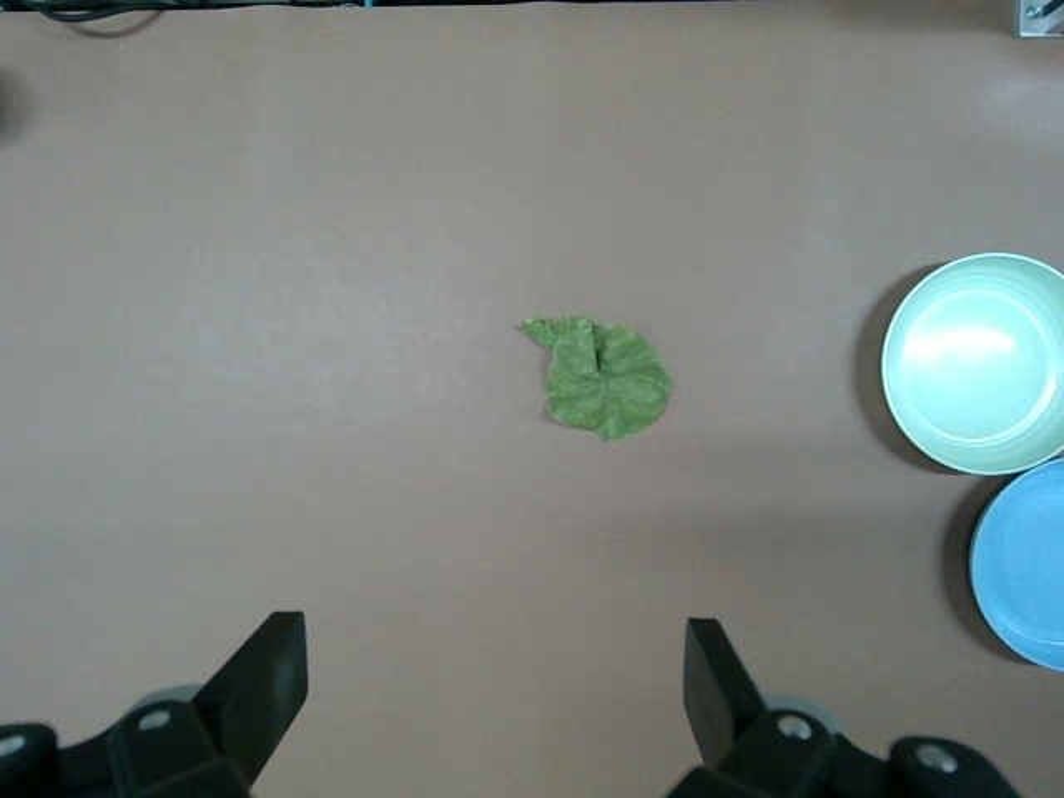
**How far does the dark green lettuce lie from the point of view of this shot? (in mm)**
The camera is 588 mm from the dark green lettuce.

**Find the true width of the dark green lettuce. (in mm)**
It's about 105 mm across.

**What's the distance to the blue plate seen at 1023,567 from the camera position? (in mm)**
Around 591 mm.

**What is the depth value of the mint green plate seen at 976,364? (in mm)**
Roughly 587 mm from the viewpoint.

